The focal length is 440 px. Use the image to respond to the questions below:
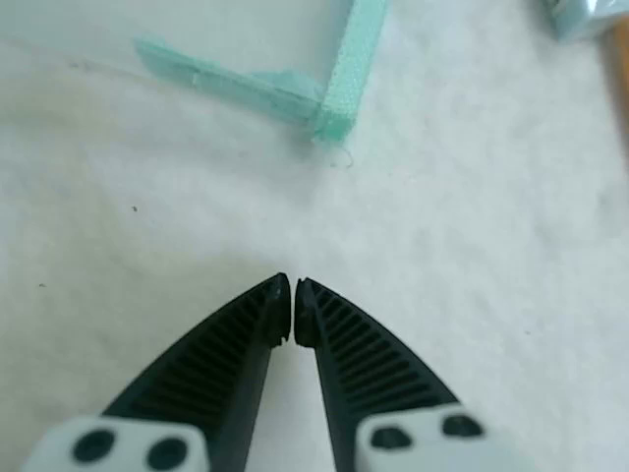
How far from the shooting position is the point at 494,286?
0.187 meters

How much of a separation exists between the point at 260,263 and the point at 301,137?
2.15 inches

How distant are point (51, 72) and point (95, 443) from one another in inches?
6.01

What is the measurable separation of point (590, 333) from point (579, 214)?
0.051 metres

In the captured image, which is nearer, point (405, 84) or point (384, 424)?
point (384, 424)

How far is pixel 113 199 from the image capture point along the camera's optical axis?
168mm

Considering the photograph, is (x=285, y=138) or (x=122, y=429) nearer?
(x=122, y=429)

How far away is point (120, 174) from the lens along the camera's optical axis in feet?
0.556

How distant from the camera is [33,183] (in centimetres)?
16.4

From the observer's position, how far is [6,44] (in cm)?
16.9

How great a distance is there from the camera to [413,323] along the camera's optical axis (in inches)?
7.05

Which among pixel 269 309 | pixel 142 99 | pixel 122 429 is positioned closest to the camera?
pixel 122 429

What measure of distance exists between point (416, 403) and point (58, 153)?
0.512 ft

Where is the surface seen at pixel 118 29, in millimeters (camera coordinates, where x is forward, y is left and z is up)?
(179, 83, 83)

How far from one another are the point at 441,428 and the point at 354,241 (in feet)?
0.347

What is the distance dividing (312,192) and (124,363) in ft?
0.309

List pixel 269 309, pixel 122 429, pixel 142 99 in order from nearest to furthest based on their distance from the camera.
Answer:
1. pixel 122 429
2. pixel 269 309
3. pixel 142 99

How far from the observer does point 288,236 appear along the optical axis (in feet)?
0.577

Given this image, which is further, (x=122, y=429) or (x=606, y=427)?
(x=606, y=427)

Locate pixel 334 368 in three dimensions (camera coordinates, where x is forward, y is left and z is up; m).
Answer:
(0.100, -0.002, -0.030)

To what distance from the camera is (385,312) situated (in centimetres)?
17.8

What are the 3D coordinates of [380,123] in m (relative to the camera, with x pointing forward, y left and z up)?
(0.189, -0.024, 0.048)

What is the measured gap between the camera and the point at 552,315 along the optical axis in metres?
0.188
